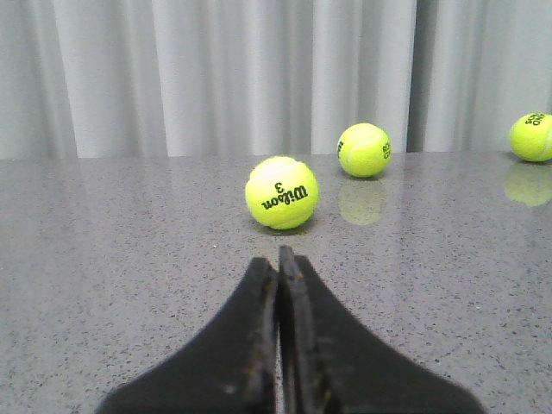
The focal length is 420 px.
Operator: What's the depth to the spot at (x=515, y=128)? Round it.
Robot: 22 inches
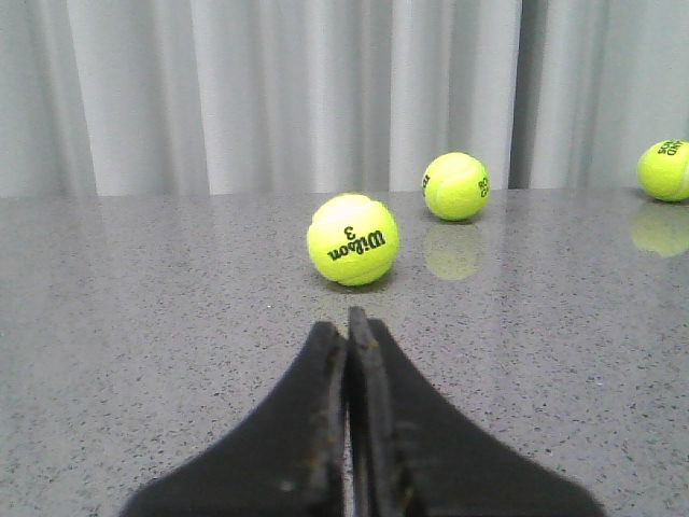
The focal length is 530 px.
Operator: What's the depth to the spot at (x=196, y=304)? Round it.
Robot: 14 inches
